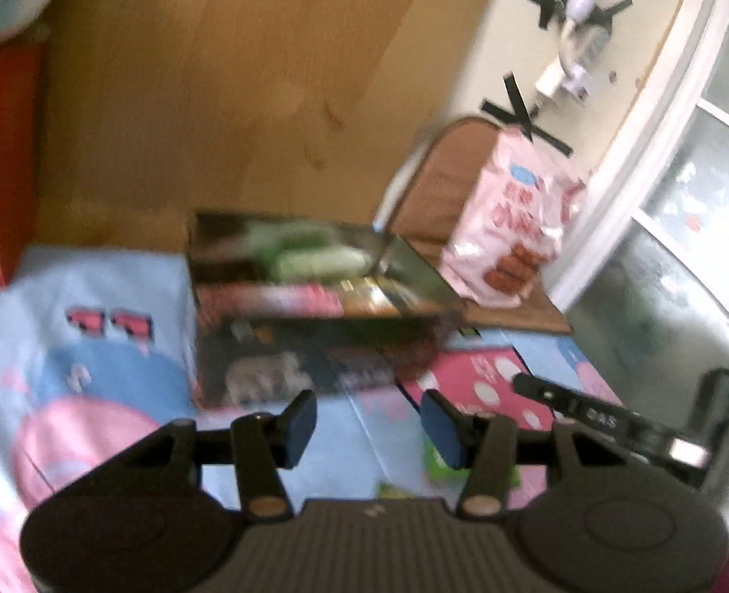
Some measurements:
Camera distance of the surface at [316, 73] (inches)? 11.9 in
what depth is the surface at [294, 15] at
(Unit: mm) 250 mm
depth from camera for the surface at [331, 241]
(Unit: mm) 329 mm
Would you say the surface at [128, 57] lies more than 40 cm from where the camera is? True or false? false
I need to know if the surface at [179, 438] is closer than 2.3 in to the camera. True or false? false
